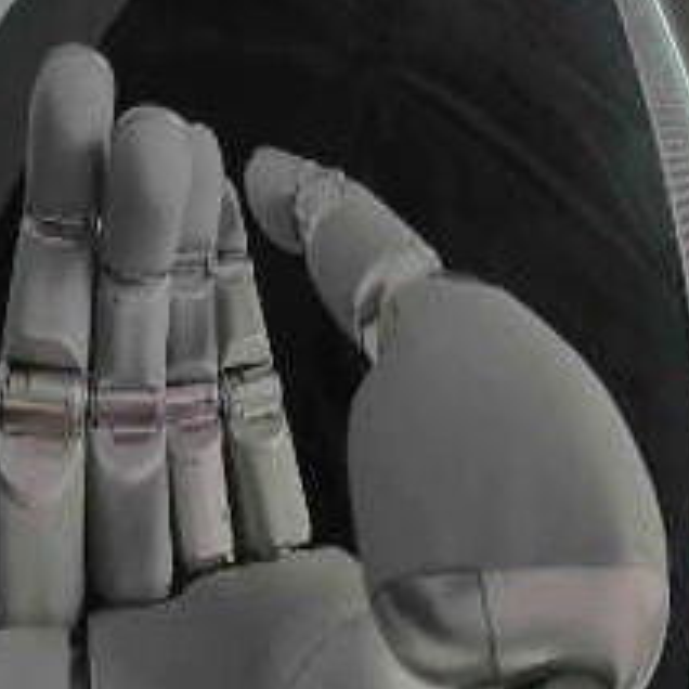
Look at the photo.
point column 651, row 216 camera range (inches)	58.0
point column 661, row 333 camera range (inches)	50.9
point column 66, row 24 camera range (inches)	11.3
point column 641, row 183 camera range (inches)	59.6
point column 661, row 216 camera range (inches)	59.6
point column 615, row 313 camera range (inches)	47.3
